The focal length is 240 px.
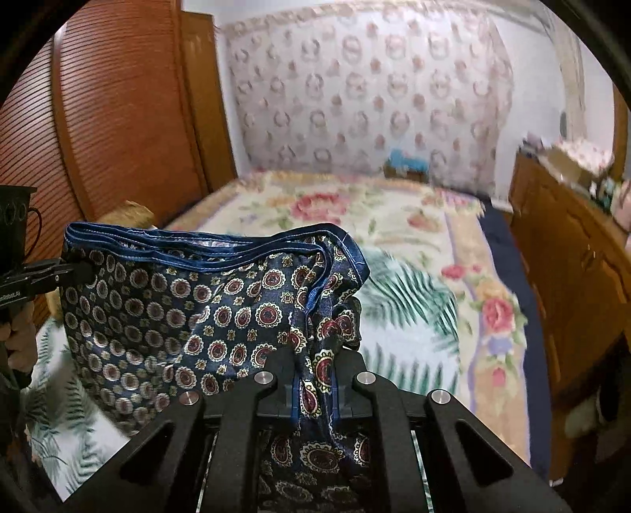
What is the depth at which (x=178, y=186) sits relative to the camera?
1.062m

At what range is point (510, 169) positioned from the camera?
136.5 cm

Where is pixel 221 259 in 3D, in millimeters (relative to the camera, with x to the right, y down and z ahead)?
(-65, -9, 167)

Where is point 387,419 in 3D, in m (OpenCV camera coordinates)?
(0.021, 0.042, 0.061)

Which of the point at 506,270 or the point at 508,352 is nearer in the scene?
the point at 508,352

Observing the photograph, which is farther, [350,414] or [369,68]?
[369,68]

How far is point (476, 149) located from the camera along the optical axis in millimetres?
1387

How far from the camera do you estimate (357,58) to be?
128.0cm

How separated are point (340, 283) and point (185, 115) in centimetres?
133.1

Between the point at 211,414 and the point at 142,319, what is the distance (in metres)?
0.147

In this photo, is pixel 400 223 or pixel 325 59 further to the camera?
pixel 325 59

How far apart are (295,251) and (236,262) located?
0.044 m

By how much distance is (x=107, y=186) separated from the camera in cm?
67.8

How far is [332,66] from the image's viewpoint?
4.501ft

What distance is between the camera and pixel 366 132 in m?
1.651

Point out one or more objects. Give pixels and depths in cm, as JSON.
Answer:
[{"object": "bed", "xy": [414, 245], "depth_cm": 79.2}]

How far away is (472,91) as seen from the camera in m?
1.129

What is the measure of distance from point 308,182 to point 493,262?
933 mm
